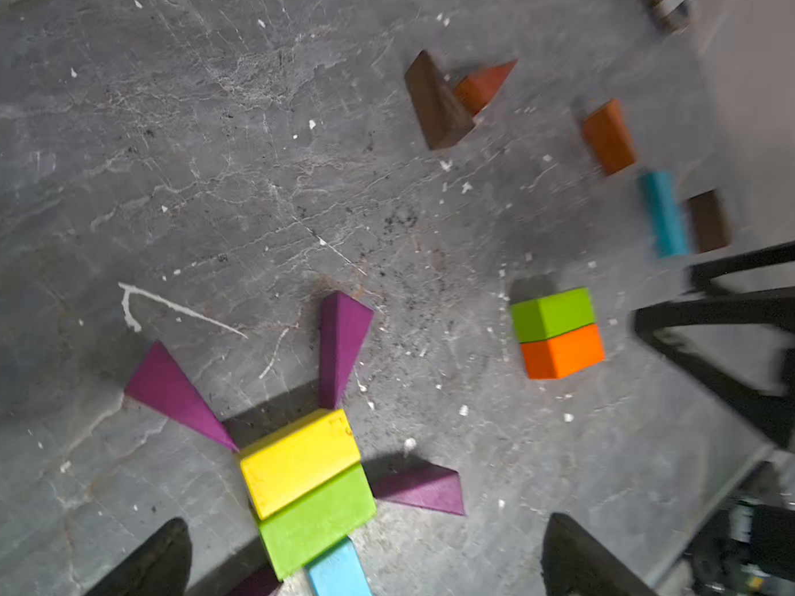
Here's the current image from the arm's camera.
Question: Along the gripper's pointing direction, how far is the fingertip plane from the brown wedge located at [437, 103]? (in centimetres) Answer in a sentence.
Answer: To be level with the brown wedge located at [437, 103], the gripper must still advance 26 cm.

Question: how far is the brown wedge located at [437, 103] off the gripper centerline, left or right? (in centimetres) Answer in a sentence.
Answer: The left/right displacement of the brown wedge located at [437, 103] relative to the tool tip is 5 cm right.

Question: Does the end effector need a leftward or rightward shift to align with the orange brick located at [562, 359]? Answer in a sentence.
Answer: Relative to the gripper, the orange brick located at [562, 359] is on the right.

Question: Is the orange brick located at [562, 359] still farther away than 40 cm along the line the tool tip is pointing? Write 1 for yes and 0 for no.
Answer: 0

